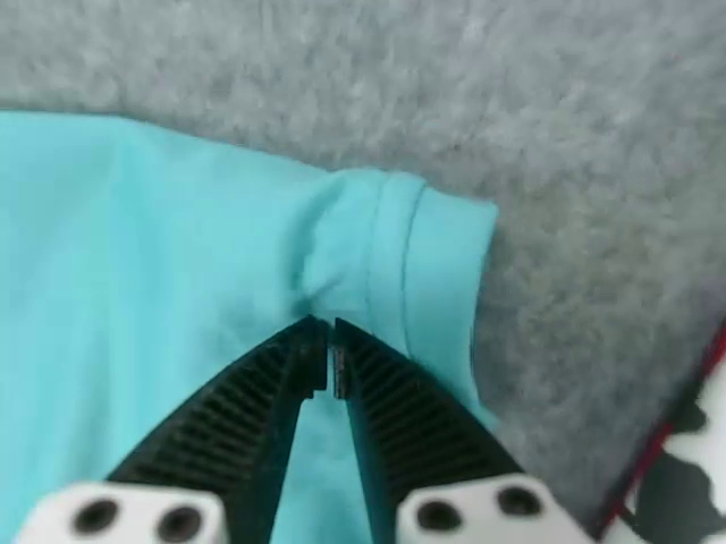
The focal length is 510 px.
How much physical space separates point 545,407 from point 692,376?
4.0 cm

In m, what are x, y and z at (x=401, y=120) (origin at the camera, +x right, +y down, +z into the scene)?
(0.010, -0.033, 0.118)

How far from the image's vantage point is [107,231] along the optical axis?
0.12 m

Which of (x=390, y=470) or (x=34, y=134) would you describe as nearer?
(x=390, y=470)

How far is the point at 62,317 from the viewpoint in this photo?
0.415 ft

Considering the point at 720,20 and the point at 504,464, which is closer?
the point at 504,464

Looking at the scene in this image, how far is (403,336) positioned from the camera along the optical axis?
124 millimetres

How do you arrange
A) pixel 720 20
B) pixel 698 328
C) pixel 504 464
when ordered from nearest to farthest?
1. pixel 504 464
2. pixel 720 20
3. pixel 698 328

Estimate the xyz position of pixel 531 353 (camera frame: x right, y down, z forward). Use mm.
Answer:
(46, 23, 137)

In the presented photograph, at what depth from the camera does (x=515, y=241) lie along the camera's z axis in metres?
0.13

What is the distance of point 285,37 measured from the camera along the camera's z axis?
112 millimetres

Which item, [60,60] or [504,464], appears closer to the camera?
[504,464]

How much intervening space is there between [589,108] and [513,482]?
0.274ft

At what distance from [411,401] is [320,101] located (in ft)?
0.22

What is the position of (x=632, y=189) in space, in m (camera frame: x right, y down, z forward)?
(0.065, -0.018, 0.123)

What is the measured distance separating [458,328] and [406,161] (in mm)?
41

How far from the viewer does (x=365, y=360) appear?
0.11m

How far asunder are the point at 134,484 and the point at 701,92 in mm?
138

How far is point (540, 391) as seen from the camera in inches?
5.53

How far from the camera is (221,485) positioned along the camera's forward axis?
0.08 m

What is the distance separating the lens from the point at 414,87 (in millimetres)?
116

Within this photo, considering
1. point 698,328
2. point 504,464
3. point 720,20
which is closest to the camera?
point 504,464

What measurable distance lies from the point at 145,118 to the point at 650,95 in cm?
11.4
